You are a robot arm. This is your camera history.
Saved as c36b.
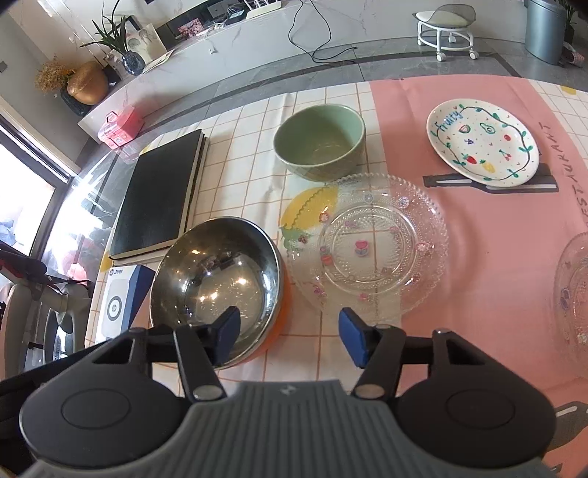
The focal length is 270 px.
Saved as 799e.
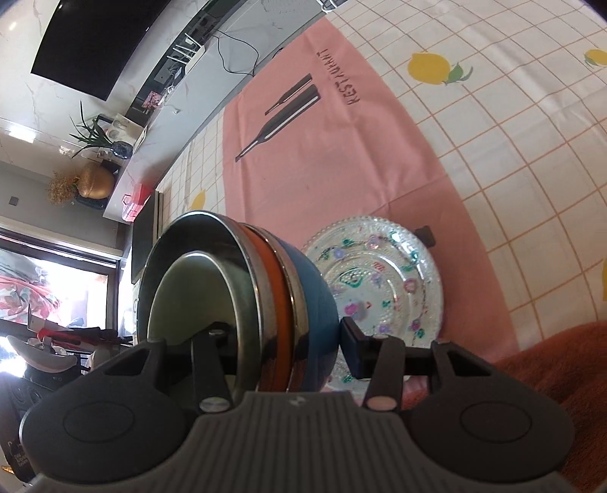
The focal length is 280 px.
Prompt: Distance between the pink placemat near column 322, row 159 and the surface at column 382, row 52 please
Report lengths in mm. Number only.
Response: 171

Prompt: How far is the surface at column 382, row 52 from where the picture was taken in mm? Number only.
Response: 283

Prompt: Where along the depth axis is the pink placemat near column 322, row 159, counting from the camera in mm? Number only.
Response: 310

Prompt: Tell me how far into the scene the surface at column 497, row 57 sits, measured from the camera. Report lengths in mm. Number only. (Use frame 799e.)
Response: 182

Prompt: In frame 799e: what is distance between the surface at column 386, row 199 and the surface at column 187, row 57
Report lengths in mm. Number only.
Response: 1779

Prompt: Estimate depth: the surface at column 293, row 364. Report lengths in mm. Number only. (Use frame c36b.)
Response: 224

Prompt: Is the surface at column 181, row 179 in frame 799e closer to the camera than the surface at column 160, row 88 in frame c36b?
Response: Yes.

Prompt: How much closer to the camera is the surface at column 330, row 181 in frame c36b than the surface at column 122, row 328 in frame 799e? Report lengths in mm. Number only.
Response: 1748

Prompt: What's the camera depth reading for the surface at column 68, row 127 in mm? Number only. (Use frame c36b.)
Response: 1532

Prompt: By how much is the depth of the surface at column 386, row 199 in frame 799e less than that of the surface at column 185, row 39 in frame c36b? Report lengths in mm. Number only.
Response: 1011

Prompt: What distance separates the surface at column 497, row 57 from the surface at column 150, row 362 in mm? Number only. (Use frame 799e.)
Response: 356

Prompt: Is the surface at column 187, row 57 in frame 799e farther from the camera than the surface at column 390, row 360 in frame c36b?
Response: Yes.

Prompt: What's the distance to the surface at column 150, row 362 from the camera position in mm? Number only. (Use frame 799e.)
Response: 71

